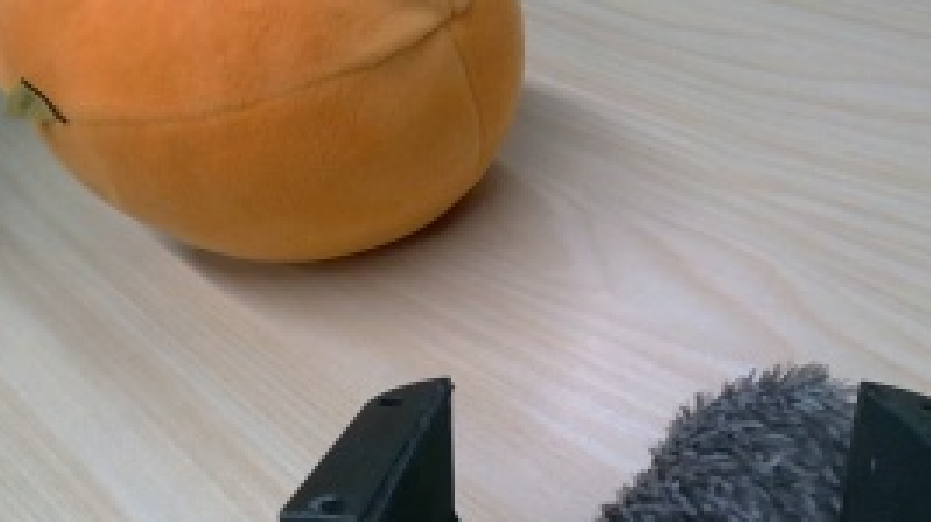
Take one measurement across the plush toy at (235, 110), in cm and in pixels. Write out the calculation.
Physical size ≈ 12.6 cm
Edge pixels: (12, 110), (512, 110)
Size in pixels = 512 − 12 = 500 px
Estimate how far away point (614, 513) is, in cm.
13.9
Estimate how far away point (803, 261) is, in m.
0.214
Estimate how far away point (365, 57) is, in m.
0.173
